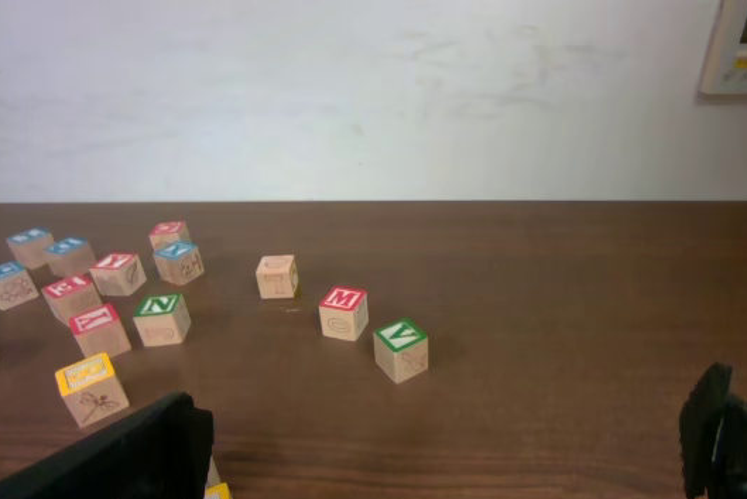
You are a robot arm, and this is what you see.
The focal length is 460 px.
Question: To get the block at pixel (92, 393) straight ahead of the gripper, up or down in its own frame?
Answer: Down.

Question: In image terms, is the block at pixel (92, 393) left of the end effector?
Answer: Yep.

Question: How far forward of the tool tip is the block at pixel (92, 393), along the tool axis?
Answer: 162 millimeters.

